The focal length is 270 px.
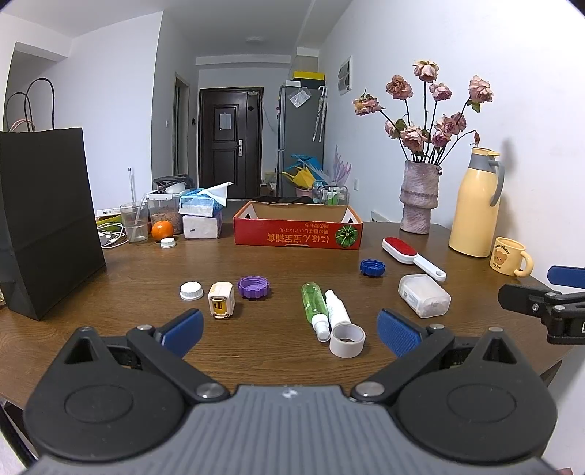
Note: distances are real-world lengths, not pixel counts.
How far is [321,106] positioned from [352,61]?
1.050 metres

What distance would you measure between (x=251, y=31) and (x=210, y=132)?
2.090 m

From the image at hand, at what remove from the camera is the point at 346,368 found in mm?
311

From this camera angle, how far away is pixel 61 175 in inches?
15.06

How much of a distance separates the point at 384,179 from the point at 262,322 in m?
1.536

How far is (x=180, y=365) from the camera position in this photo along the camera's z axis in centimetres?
6.9

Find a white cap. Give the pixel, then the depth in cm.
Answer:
(191, 291), 44.4 cm

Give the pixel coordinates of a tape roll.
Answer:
[346, 341]

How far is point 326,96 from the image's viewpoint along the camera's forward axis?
3.010 meters

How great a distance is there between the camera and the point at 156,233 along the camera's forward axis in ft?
2.270

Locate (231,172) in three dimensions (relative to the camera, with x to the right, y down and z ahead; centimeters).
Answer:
(-111.7, -133.5, 492.9)

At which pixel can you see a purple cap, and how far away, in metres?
[253, 287], 0.481 metres

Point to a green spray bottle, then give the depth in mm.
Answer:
[314,305], 403 mm

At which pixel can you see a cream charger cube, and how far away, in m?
[220, 301], 0.398 m

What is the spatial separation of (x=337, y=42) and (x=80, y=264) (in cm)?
318.1

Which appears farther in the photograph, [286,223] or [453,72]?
[453,72]

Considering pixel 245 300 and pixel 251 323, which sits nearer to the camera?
pixel 251 323

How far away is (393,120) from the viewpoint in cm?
148.4

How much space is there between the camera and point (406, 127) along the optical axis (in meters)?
0.684

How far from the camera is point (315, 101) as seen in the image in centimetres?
305.5

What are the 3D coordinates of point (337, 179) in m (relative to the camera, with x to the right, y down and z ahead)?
(0.478, -0.656, 2.729)

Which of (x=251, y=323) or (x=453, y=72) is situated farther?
(x=453, y=72)

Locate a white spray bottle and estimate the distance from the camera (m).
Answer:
(337, 306), 0.401 m
